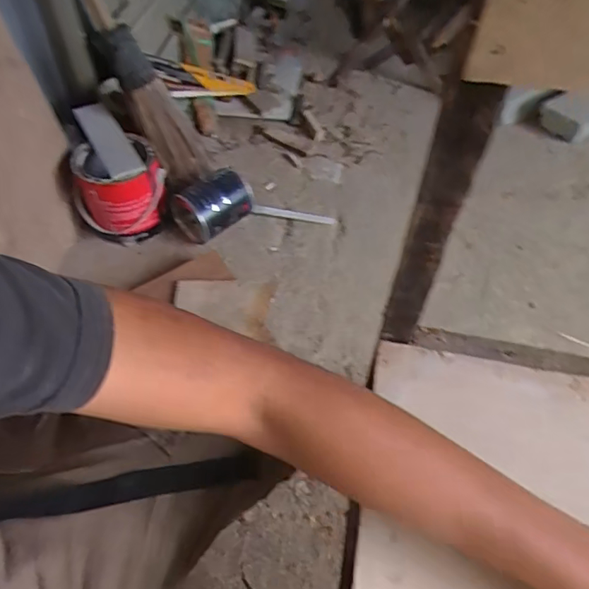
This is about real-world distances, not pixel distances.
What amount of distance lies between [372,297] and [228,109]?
69.5 centimetres

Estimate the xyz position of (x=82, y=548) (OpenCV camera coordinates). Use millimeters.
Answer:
(-178, 214, 421)

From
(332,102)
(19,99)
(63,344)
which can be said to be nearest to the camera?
(63,344)

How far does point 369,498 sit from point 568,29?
28.4 centimetres

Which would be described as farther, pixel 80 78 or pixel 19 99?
pixel 80 78

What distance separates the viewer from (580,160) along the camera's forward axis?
3.769 ft

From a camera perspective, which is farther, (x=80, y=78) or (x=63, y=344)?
(x=80, y=78)

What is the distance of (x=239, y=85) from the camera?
132.8 cm

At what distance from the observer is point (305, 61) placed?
1599 mm

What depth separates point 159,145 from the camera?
102.0 centimetres

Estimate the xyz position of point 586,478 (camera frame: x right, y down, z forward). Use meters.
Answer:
(0.230, 0.145, 0.393)

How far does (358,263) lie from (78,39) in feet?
2.522

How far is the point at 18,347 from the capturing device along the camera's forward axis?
0.767ft

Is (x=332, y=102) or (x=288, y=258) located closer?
(x=288, y=258)

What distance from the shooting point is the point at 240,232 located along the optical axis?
40.49 inches

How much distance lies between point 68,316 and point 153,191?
741mm

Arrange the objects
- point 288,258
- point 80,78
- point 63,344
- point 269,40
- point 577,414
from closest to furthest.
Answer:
point 63,344 → point 577,414 → point 288,258 → point 80,78 → point 269,40

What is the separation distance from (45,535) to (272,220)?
74.3cm

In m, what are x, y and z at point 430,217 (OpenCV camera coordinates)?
(0.094, -0.053, 0.344)

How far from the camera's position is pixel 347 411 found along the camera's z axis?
0.310 meters

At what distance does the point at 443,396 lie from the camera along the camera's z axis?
430 mm

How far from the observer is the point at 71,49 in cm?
107.4

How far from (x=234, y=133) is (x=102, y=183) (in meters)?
0.475
